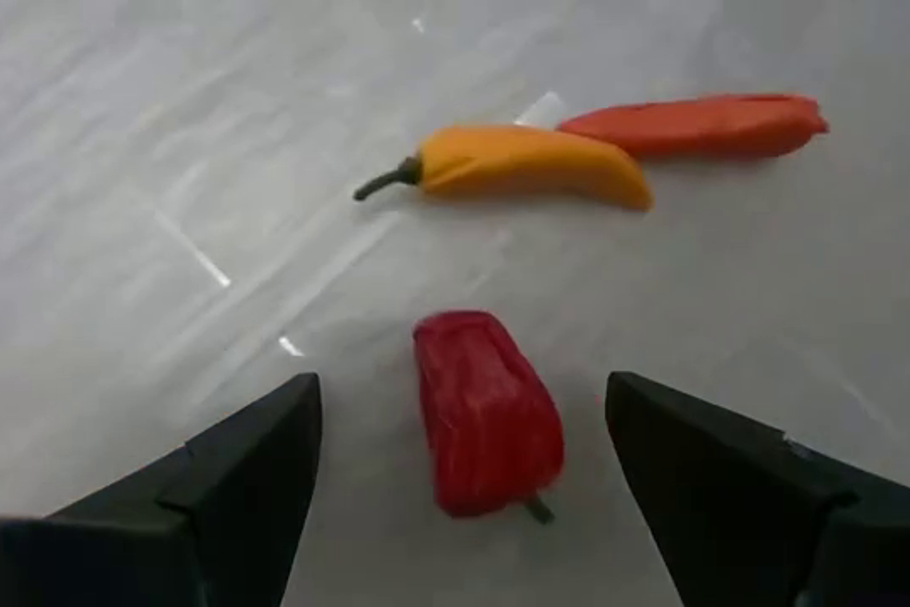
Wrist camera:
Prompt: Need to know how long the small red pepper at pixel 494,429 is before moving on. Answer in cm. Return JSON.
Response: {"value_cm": 3.4}

